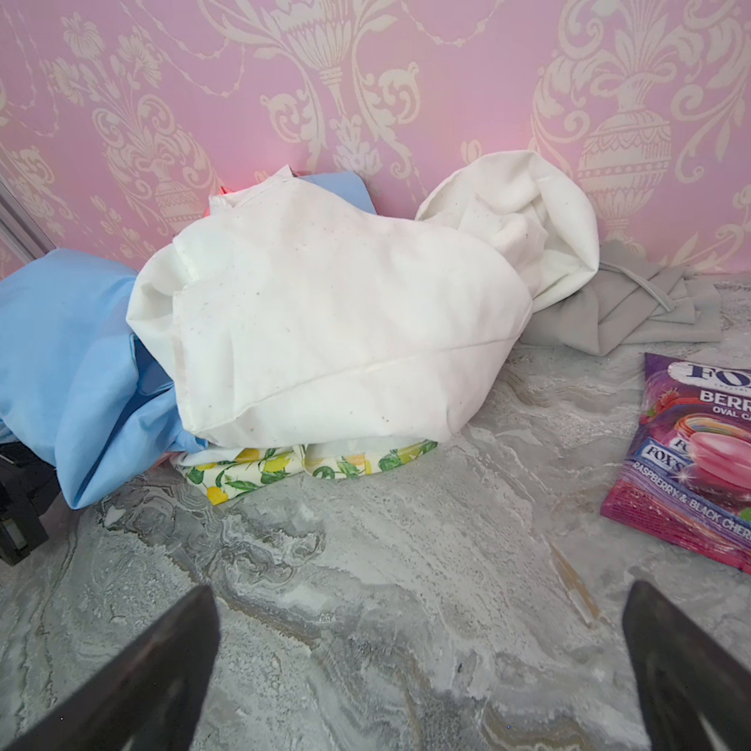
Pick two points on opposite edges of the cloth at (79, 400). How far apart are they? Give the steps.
True span ≈ 20.2 cm
Edges: (16, 271), (121, 483)
Span in pixels = sqrt((121 - 16)^2 + (483 - 271)^2) = 237 px
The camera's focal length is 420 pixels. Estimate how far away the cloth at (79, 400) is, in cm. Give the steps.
Depth = focal length * true span / span in pixels = 420 * 20.2 / 237 = 35.8 cm
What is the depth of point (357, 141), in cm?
45.8
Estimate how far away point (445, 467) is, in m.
0.351
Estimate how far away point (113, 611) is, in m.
0.330
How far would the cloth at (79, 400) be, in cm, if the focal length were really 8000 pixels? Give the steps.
Depth = focal length * true span / span in pixels = 8000 * 20.2 / 237 = 681.9 cm
